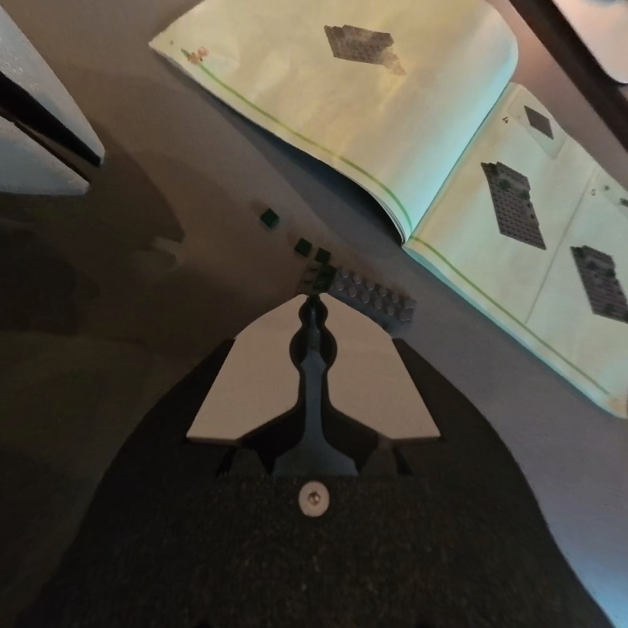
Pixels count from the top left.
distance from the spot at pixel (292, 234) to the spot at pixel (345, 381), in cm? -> 10.5 cm.
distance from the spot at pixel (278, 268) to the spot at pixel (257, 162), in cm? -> 6.6 cm.
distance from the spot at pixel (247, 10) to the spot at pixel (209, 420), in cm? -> 24.3 cm.
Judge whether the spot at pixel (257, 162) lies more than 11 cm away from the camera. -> Yes.
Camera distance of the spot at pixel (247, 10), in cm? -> 16.8 cm.
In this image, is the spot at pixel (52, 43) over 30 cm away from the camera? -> No.
